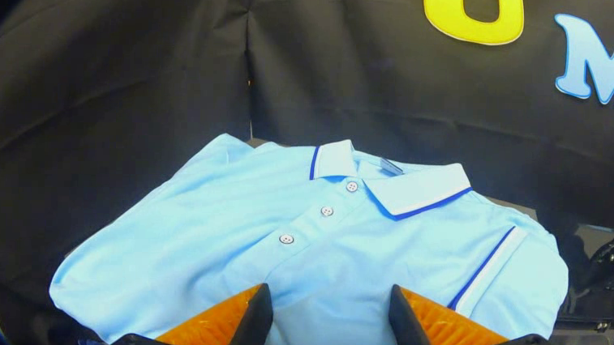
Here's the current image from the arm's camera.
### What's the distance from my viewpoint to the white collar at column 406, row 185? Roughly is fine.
About 235 millimeters.

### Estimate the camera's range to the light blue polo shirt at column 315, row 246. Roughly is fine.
About 170 millimeters.

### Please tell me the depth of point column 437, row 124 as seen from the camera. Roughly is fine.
About 680 millimeters.

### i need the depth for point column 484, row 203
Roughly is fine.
About 213 millimeters.

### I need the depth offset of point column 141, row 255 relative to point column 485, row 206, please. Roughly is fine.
About -60 millimeters.

